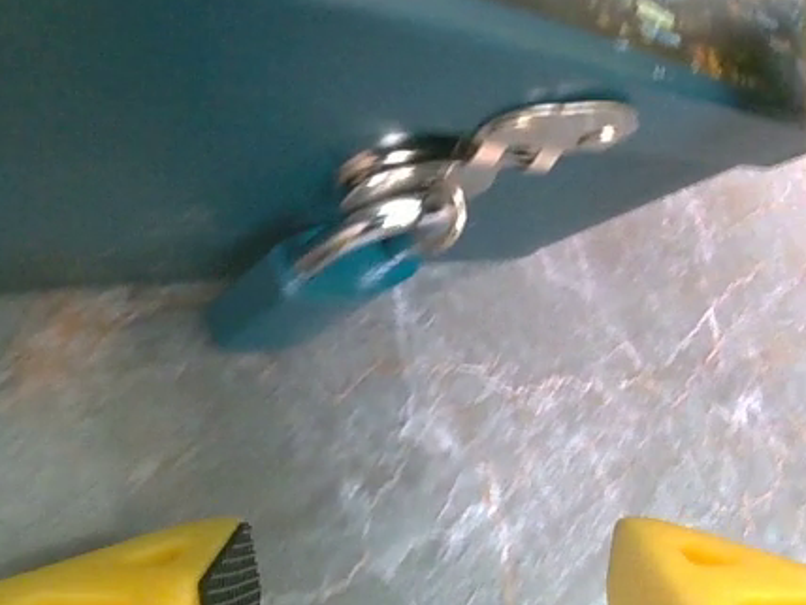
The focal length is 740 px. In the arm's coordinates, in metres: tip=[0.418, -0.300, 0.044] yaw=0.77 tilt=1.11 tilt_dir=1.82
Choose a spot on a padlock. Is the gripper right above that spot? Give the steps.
Padlock: at (313, 289)
Spot straight below the gripper: (296, 565)
Offset right in the image: about -0.018 m, ignoring height (the point only appears right of the landing spot because of the viewpoint)
Offset up in the image: about 0.032 m
Image right, in the arm's axes = (cos(yaw), sin(yaw)) = (cos(0.77), sin(0.77)) = (0.718, 0.696)
Image up, in the arm's axes = (-sin(yaw), cos(yaw)) = (-0.696, 0.718)
Move = offset right * image right + offset up * image up = -0.018 * (0.718, 0.696) + 0.032 * (-0.696, 0.718) = (-0.035, 0.010) m
New position = tip + move = (0.418, -0.300) + (-0.035, 0.010) = (0.383, -0.290) m
Distance to move = sqrt((-0.035)^2 + 0.010^2) = 0.036 m
Lined up (within 0.02 m)? 0.036 >= 0.02, so no
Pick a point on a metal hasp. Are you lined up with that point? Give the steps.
Metal hasp: at (552, 129)
Spot straight below the gripper: (296, 565)
Offset right in the image: about -0.016 m, ignoring height (the point only appears right of the landing spot because of the viewpoint)
Offset up in the image: about 0.038 m
Image right, in the arm's axes = (cos(yaw), sin(yaw)) = (cos(0.77), sin(0.77)) = (0.718, 0.696)
Image up, in the arm's axes = (-sin(yaw), cos(yaw)) = (-0.696, 0.718)
Move = offset right * image right + offset up * image up = -0.016 * (0.718, 0.696) + 0.038 * (-0.696, 0.718) = (-0.038, 0.016) m
New position = tip + move = (0.418, -0.300) + (-0.038, 0.016) = (0.380, -0.284) m
Distance to move = sqrt((-0.038)^2 + 0.016^2) = 0.041 m
Lined up (within 0.02 m)? 0.041 >= 0.02, so no
